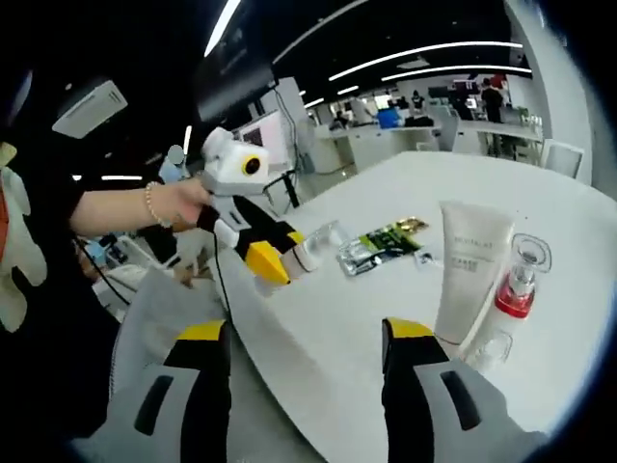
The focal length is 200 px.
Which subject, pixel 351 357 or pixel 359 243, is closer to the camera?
pixel 351 357

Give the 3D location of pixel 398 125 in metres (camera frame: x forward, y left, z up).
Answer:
(2.242, -1.240, 1.424)

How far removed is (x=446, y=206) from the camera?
0.12 metres

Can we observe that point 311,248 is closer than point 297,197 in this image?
Yes

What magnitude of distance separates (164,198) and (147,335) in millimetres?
198

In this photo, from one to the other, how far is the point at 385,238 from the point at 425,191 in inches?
11.06

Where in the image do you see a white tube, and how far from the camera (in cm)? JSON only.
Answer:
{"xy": [467, 265], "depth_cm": 12.2}

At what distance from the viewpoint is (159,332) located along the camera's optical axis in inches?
8.58

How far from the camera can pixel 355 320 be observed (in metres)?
0.28

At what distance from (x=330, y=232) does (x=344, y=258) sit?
0.26 meters

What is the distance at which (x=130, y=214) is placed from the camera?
8.93 inches

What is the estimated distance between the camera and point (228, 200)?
9.24 inches

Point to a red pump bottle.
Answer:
[516,280]

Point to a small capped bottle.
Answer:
(488, 350)

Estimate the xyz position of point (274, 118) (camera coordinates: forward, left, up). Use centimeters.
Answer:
(69.9, 12.0, 44.7)

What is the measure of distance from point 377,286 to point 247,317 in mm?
241

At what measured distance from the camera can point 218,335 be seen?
0.09 m

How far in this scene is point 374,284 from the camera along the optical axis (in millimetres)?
328

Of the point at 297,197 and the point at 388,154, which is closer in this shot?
the point at 297,197

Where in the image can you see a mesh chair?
(145, 328)

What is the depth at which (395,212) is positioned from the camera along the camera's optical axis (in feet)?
1.66
